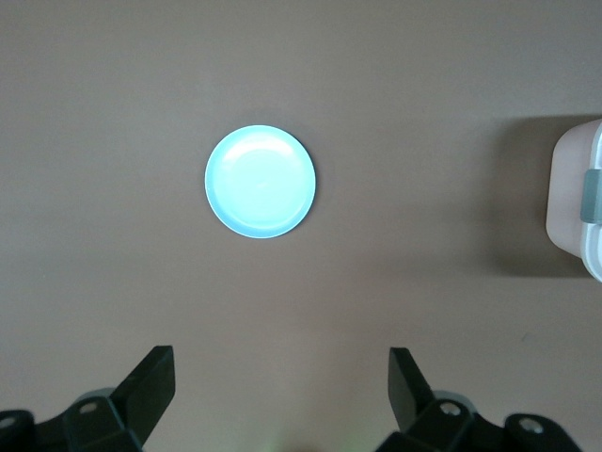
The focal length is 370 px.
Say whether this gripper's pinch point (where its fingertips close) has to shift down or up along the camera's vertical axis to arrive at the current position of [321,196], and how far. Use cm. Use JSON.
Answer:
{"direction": "up", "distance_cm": 11.9}

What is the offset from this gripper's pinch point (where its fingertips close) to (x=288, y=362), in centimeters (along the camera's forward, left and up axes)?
(51.0, 1.9, -18.2)

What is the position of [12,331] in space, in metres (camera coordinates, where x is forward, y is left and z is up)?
(0.719, 0.579, -0.202)

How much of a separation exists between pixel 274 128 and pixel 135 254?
0.34 meters

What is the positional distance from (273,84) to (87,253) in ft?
1.50

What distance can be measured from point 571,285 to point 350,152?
1.414 ft

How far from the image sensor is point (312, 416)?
0.69m

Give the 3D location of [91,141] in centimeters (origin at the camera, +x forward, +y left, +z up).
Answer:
(63.6, 37.3, 15.5)

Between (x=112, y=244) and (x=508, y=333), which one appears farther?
(x=112, y=244)

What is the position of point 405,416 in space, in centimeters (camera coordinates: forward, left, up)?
(12.6, -3.6, -6.5)

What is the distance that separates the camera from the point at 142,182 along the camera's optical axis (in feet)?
2.10

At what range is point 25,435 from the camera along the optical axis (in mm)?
97

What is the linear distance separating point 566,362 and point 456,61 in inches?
21.24

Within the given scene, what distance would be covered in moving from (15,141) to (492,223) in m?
0.84

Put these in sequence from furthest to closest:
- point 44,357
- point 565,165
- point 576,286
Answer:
point 44,357, point 576,286, point 565,165

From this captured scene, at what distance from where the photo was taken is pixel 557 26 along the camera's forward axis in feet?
1.77

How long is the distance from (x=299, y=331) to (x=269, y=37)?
1.646 feet

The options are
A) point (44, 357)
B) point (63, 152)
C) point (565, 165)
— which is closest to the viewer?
point (565, 165)

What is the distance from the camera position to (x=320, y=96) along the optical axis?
58.8cm

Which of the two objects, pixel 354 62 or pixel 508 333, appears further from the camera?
pixel 508 333

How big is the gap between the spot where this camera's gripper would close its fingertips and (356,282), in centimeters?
48.3

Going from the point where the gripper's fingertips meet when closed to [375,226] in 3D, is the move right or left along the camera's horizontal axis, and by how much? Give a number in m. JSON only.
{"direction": "right", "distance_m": 0.131}

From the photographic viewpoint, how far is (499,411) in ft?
2.14

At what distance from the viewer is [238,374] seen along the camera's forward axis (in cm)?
68.9

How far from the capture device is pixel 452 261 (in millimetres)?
614

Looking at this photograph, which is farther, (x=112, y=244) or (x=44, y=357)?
(x=44, y=357)

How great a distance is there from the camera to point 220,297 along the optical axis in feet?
2.18
